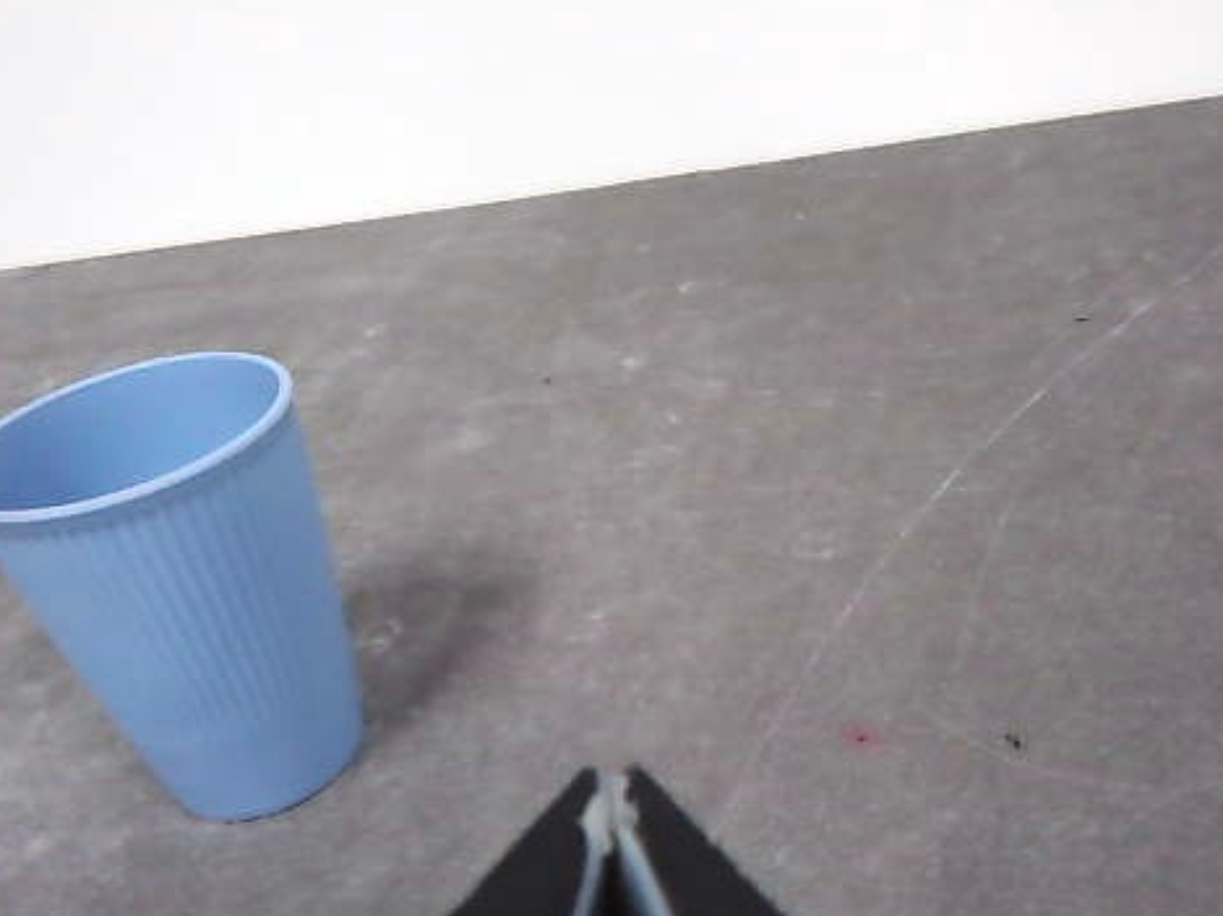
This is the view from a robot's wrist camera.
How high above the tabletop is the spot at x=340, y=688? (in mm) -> 24 mm.
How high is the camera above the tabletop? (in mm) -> 214 mm.
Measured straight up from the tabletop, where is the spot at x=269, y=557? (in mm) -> 75 mm.
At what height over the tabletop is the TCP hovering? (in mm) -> 119 mm.
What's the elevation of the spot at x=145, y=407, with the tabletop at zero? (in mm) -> 98 mm.
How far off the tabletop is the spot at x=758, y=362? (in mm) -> 0 mm.
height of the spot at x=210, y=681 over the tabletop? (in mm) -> 51 mm.
